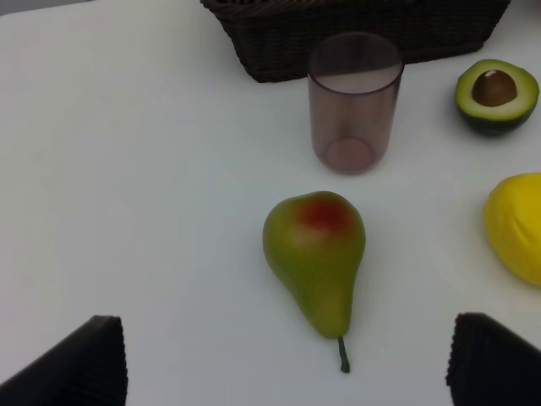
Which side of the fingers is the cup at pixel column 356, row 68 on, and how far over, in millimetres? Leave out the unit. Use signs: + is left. -60
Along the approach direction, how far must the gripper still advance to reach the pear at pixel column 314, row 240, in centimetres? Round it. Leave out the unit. 20
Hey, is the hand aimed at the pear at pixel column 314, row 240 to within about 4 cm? No
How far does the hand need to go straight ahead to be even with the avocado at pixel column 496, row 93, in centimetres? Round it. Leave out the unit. 32
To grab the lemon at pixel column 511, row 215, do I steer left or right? right
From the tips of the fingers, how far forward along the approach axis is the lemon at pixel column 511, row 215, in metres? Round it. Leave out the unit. 0.22
